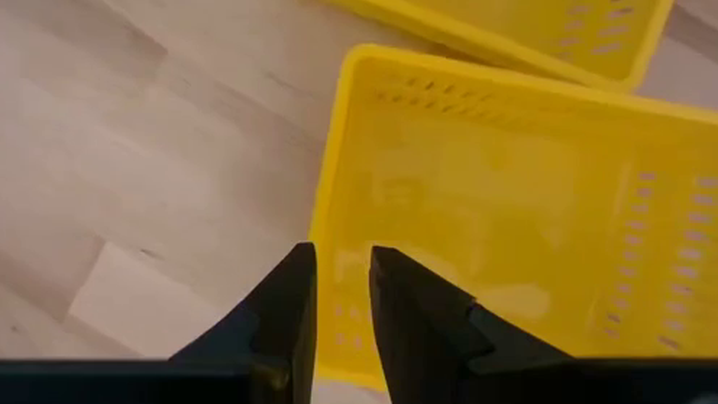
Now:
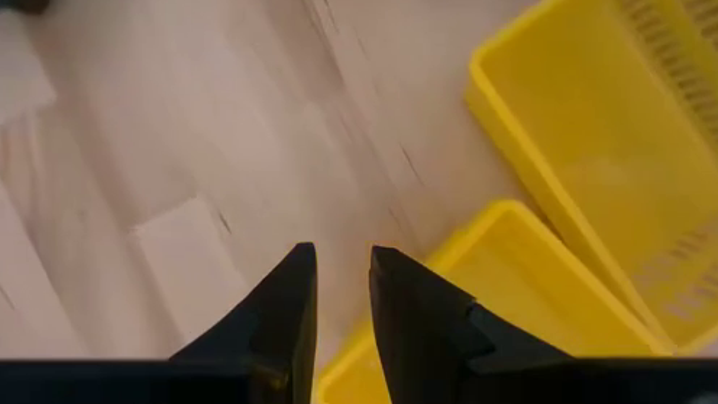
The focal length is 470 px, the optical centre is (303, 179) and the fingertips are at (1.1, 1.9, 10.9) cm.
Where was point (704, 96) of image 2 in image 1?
out of view
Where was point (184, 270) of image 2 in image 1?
[141, 318]
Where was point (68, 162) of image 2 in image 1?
out of view
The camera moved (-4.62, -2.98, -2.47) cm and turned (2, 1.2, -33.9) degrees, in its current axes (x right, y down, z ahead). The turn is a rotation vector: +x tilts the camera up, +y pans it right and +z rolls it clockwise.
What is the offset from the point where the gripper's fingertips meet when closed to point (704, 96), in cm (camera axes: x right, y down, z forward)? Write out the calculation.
Same point in image 1: out of view, so can't triangulate
Depth by eye ~ 23.1 cm
Right of the camera ~ 20.0 cm
Down from the camera ~ -4.1 cm
Offset = (right, down, depth) - fingertips = (20.0, -4.1, 23.1) - (1.1, 1.9, 10.9) = (18.9, -6.0, 12.2) cm
Between the fingers? no
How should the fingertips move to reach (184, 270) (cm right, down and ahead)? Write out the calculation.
Same point in image 1: (141, 318)
Lens distortion: small
Corrected for the turn = (141, 318) rotated by (-2, -1.2, 33.9) degrees = (74, 217)
Parallax in x = 74 - 184 = -110 px
Pixels from centre = 74 - 303 = -229 px
Depth = (focal length * move right - pixels from centre * move ahead) / parallax = (470 * (-4.62) - (-229) * (-2.47)) / (-110) = (-2171.4 - 565.63) / (-110) = -2737.03 / (-110) = 24.9 cm
Right of the camera = (x - centre x) * depth / focal length = (184 - 303) * 24.9 / 470 = -6.3 cm
Down from the camera = (y - centre y) * depth / focal length = (270 - 179) * 24.9 / 470 = 4.8 cm
Offset = (right, down, depth) - fingertips = (-6.3, 4.8, 24.9) - (1.1, 1.9, 10.9) = (-7.4, 2.9, 14.0) cm
Between the fingers? no
